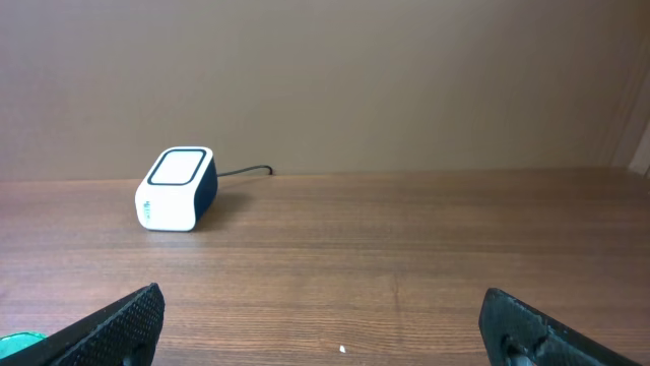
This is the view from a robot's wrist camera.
- Is the separation between point (136, 126) and the camera under 10 inches? Reply YES or NO.
- NO
- What's the range from the camera to point (334, 78) (inches)?
- about 22.1 inches
- What's the z-distance of point (609, 306) from the camera (inches)?
- about 12.7 inches
- What's the camera depth reading for point (409, 186) (inches)?
- about 22.5 inches
